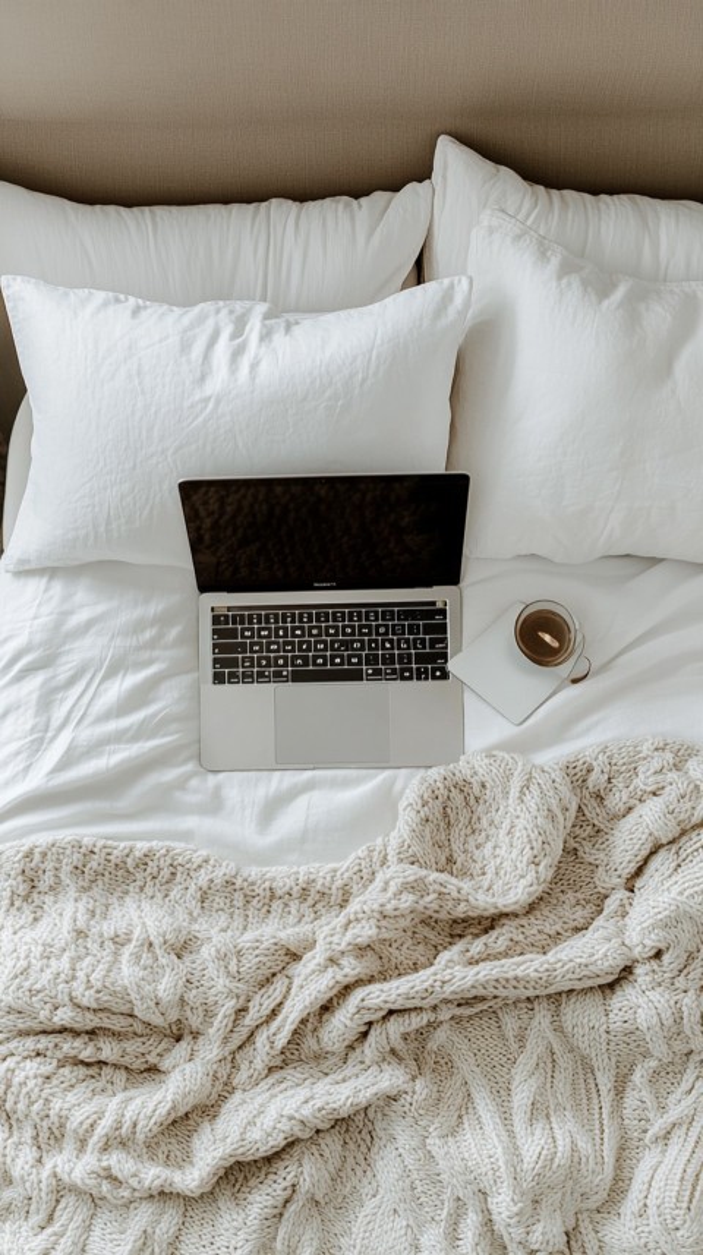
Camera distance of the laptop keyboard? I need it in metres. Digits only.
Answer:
1.78
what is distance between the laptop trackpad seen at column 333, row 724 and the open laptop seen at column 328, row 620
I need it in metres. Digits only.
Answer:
0.12
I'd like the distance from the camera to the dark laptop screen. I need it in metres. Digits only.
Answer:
1.73
